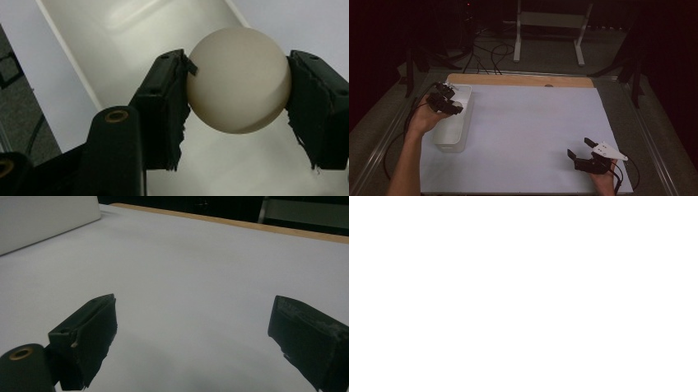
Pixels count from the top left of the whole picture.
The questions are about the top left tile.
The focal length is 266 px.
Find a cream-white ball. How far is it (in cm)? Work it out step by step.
Position in the image: (238, 80)
Edges: (239, 27), (239, 133)
Size in the image = 133 - 27 = 106 px
True size: about 4.1 cm
Depth = focal length * true size / size in the image = 266 * 4.1 / 106 = 10.3 cm
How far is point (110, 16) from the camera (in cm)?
25.0
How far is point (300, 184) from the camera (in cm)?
21.2
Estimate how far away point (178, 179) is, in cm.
22.2
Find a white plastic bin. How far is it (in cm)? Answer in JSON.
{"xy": [131, 9], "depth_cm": 25.4}
